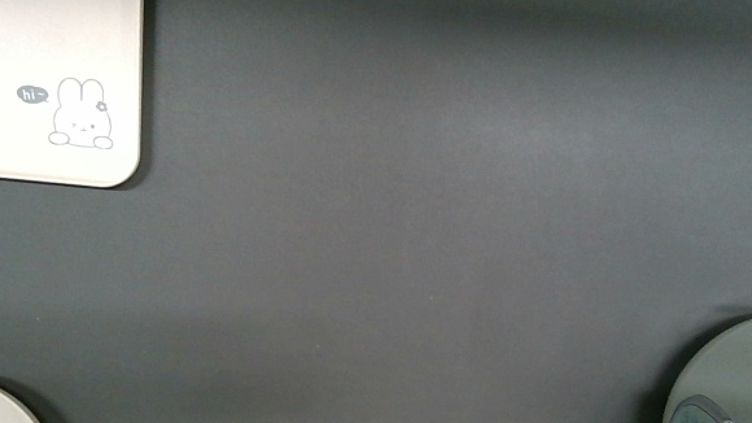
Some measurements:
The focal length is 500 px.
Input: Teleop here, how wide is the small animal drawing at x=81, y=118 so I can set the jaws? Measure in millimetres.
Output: 50 mm
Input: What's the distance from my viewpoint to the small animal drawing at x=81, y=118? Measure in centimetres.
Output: 47.2 cm
